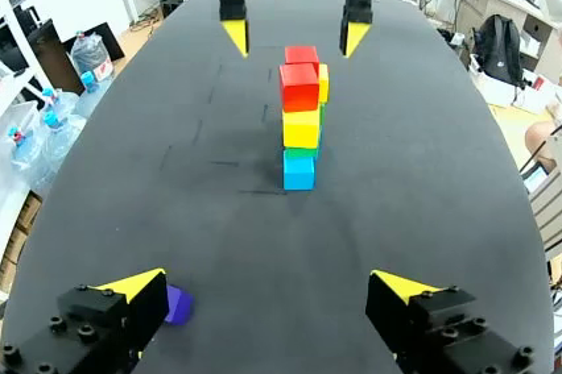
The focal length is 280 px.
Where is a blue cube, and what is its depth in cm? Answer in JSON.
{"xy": [298, 167], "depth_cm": 27.2}
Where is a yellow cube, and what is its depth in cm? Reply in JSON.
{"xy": [301, 127], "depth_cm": 23.0}
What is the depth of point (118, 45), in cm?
186.0
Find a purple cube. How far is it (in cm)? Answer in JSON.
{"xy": [178, 315], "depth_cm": 20.4}
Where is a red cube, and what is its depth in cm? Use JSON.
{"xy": [298, 78], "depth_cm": 21.5}
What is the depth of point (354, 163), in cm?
30.8
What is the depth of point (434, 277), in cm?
22.2
